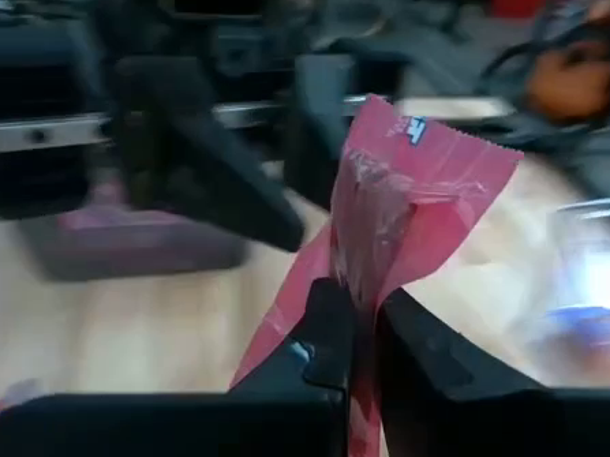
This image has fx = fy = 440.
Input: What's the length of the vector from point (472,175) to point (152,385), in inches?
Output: around 10.8 inches
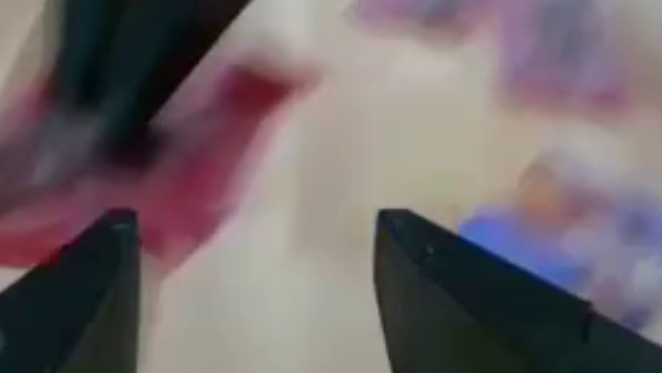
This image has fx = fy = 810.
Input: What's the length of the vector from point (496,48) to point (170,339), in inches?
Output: around 9.0 inches
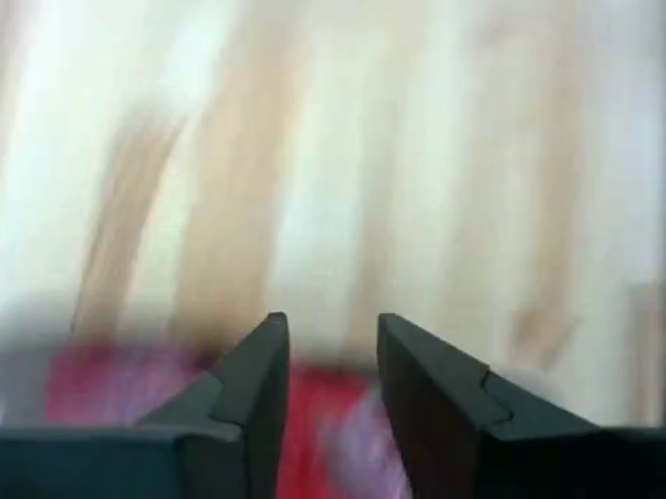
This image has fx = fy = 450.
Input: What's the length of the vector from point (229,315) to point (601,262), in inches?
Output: around 8.1 inches
